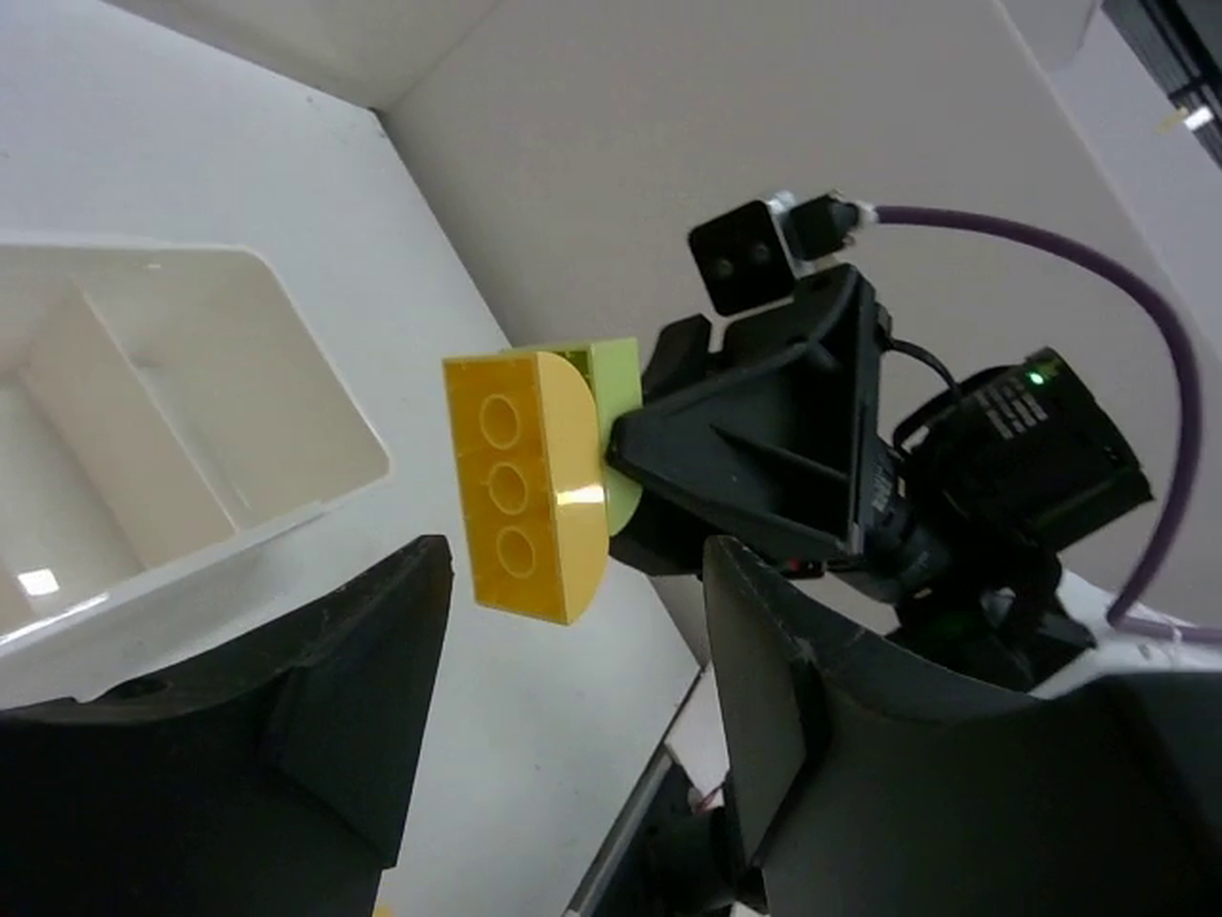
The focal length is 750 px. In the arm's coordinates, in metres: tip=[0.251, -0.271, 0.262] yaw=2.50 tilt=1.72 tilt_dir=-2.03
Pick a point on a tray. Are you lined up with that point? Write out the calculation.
Tray: pixel (270, 409)
Spot straight below the gripper: (3, 908)
Gap right in the image ≈ -0.027 m (as if seen from straight overhead; perspective puts the point's pixel right of the landing spot)
Gap up in the image ≈ 0.225 m
Image right, in the arm's axes = (cos(yaw), sin(yaw)) = (cos(2.50), sin(2.50)) = (-0.801, 0.598)
Image up, in the arm's axes = (-sin(yaw), cos(yaw)) = (-0.598, -0.801)
Move = gap right × image right + gap up × image up = -0.027 × (-0.801, 0.598) + 0.225 × (-0.598, -0.801) = (-0.113, -0.196) m
Target = tip + move = (0.251, -0.271) + (-0.113, -0.196) = (0.138, -0.467) m
Distance to move = √((-0.113)² + (-0.196)²) = 0.226 m
Lined up (within 0.02 m)? 0.226 ≥ 0.02, so no
